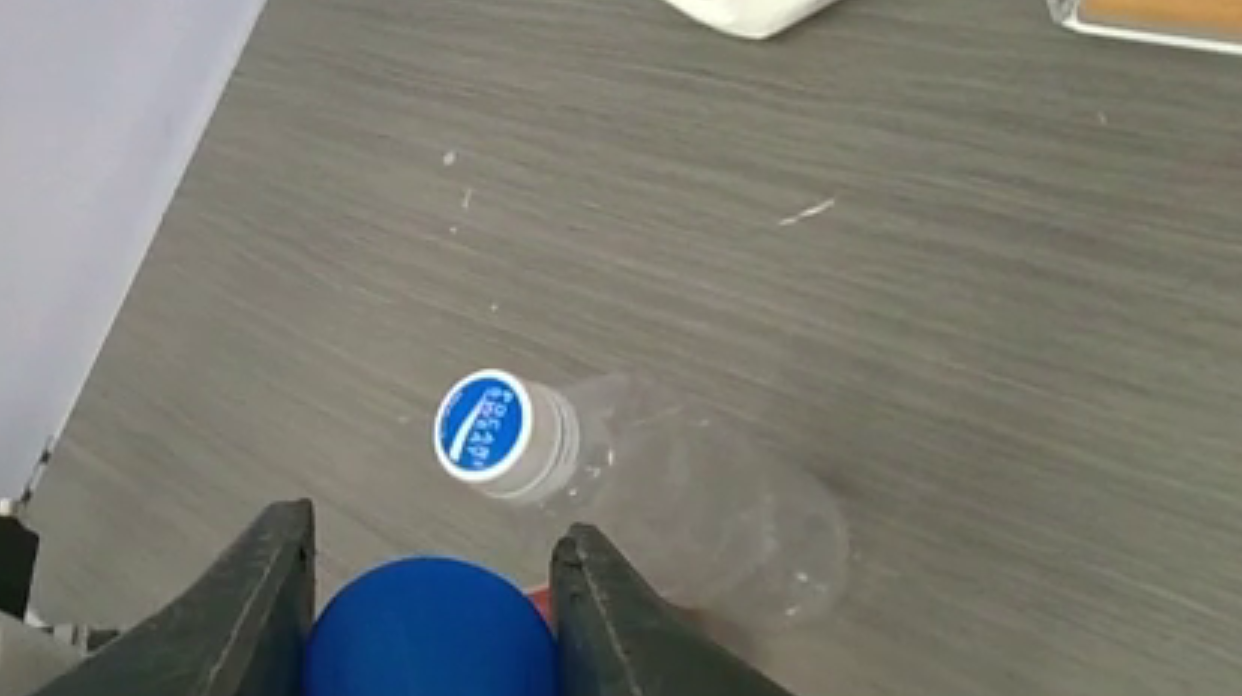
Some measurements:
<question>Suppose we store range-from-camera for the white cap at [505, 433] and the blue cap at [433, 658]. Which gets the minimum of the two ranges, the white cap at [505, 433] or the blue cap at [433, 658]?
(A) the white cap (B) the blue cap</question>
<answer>(B) the blue cap</answer>
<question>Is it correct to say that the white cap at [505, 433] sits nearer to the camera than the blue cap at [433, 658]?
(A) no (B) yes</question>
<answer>(A) no</answer>
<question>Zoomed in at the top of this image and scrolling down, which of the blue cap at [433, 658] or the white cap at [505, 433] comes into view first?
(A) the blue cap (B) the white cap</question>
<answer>(B) the white cap</answer>
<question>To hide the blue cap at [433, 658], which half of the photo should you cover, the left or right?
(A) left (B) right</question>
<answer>(A) left</answer>
